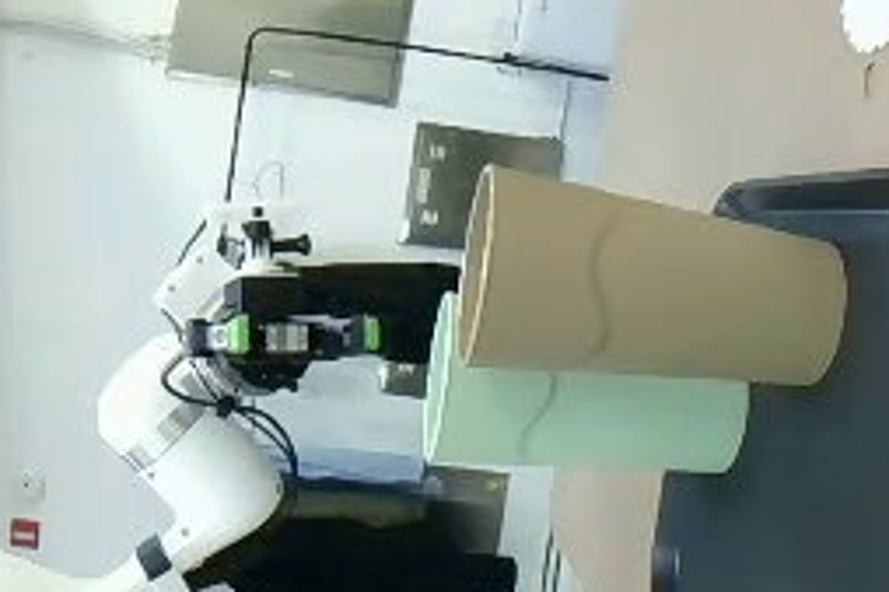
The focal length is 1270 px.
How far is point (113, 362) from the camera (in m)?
4.041
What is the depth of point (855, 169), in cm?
54.6
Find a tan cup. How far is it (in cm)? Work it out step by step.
Location: (582, 281)
Edge pixels: (647, 373), (661, 205)
Span in pixels = √((661 - 647)² + (373 - 205)²) = 169 px
Actual span ≈ 7.0 cm
Distance = focal length × actual span / span in pixels = 1270 × 7.0 / 169 = 52.6 cm
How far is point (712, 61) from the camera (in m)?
0.787
